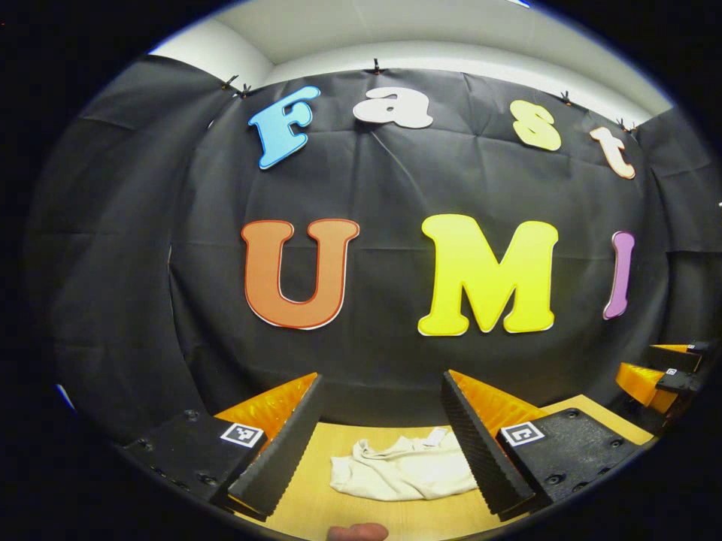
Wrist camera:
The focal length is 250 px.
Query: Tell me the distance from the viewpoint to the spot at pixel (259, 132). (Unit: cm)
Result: 55.6 cm
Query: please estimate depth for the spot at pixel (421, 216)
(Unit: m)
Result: 0.505 m
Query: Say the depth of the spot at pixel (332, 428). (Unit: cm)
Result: 53.1 cm
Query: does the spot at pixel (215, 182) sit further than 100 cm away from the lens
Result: No
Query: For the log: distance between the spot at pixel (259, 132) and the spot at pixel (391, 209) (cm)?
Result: 48.7 cm
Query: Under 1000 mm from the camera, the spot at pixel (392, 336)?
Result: Yes
